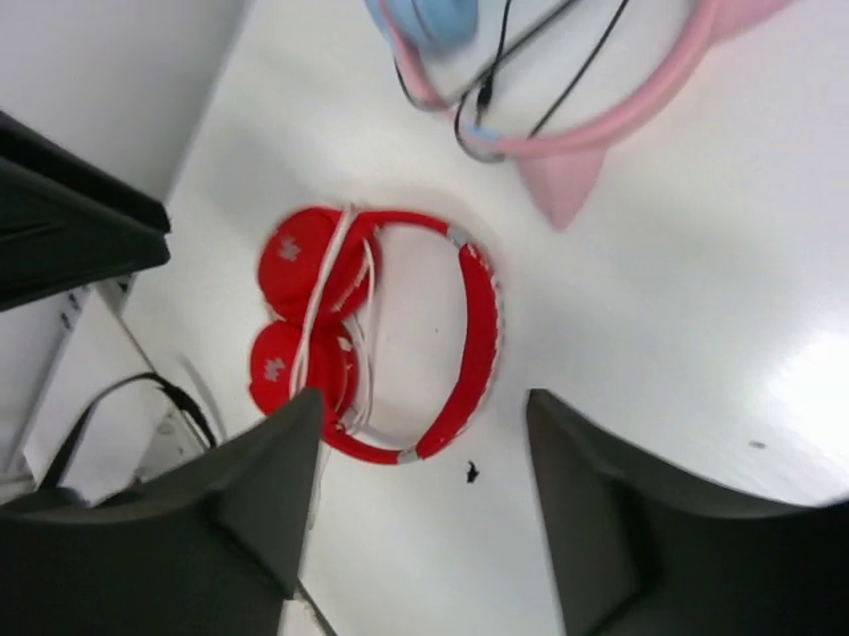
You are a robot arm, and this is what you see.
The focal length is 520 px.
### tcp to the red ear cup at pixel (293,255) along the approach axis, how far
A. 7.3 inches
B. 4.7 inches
A

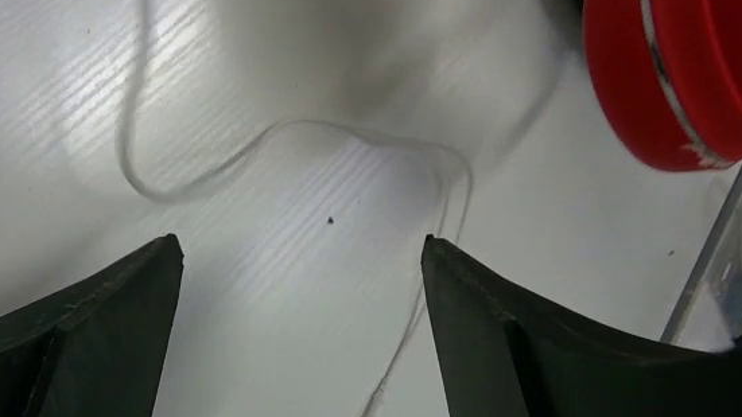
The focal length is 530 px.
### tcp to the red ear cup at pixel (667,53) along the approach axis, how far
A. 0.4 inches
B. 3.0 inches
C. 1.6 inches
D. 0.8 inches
C

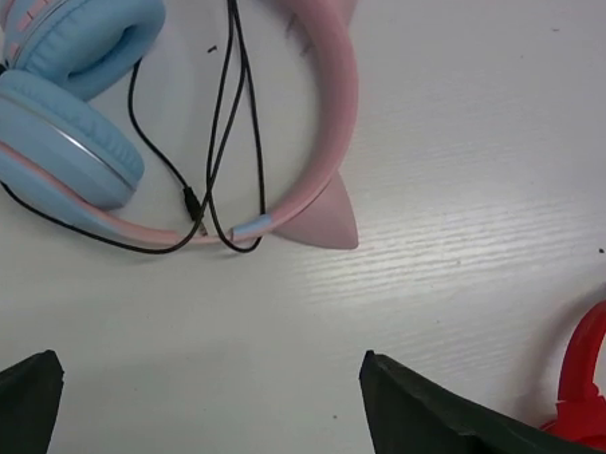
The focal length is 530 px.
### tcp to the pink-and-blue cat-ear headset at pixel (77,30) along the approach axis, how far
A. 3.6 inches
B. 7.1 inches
B

